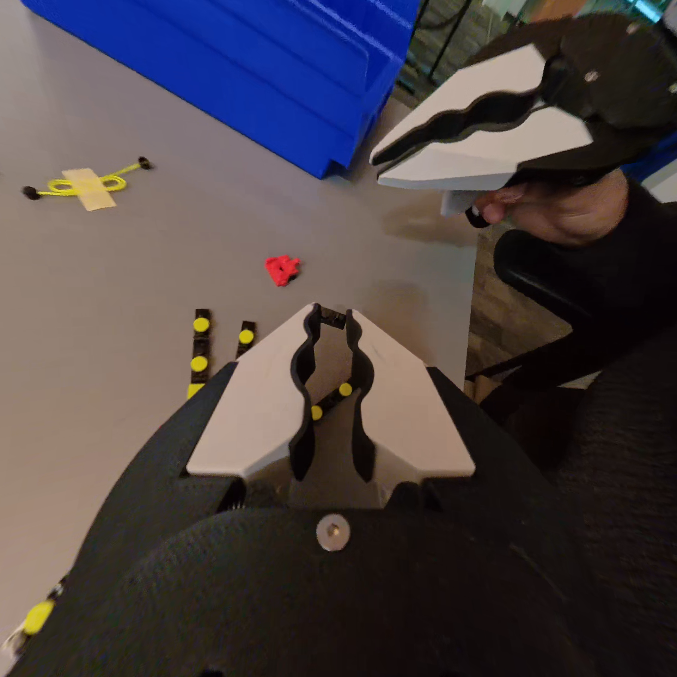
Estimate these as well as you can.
Point column 230, row 188 and point column 568, row 538: which of them is farther from the lens?
A. point column 568, row 538 B. point column 230, row 188
B
What margin of depth does point column 376, row 239 have over point column 424, row 136?
A. 40 millimeters B. 117 millimeters C. 69 millimeters D. 199 millimeters
B
How far is point column 486, row 150 away from point column 665, row 659?
A. 224 millimeters B. 143 millimeters C. 351 millimeters D. 548 millimeters
A
What's the spatial distance between point column 424, row 136 and point column 376, row 239?
A. 118 millimeters B. 58 millimeters C. 29 millimeters D. 238 millimeters
A
What is the true 3D distance from point column 592, row 154 to point column 568, row 538?
A. 335 millimeters B. 87 millimeters C. 658 millimeters D. 170 millimeters
D
i need the depth for point column 592, row 154
A. 390 millimeters B. 81 millimeters C. 136 millimeters D. 230 millimeters
C
